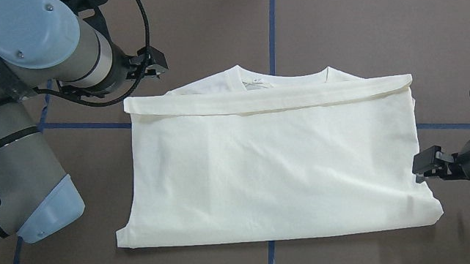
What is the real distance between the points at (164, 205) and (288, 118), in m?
0.260
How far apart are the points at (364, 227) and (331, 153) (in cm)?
14.3
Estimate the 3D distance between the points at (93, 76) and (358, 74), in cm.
49.2
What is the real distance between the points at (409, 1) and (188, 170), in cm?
54.0
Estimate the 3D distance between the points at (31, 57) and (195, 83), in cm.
44.3
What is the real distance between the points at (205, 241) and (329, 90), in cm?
34.0
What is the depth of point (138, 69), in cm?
71.0
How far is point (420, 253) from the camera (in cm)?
82.2
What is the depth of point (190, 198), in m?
0.830
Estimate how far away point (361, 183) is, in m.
0.837
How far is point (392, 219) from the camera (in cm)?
81.2
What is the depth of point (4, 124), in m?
0.528
